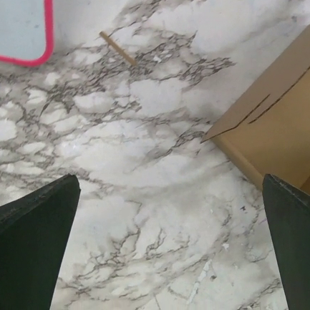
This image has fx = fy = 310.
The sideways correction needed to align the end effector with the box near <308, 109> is 0.162 m right.
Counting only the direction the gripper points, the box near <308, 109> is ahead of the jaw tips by 0.195 m.
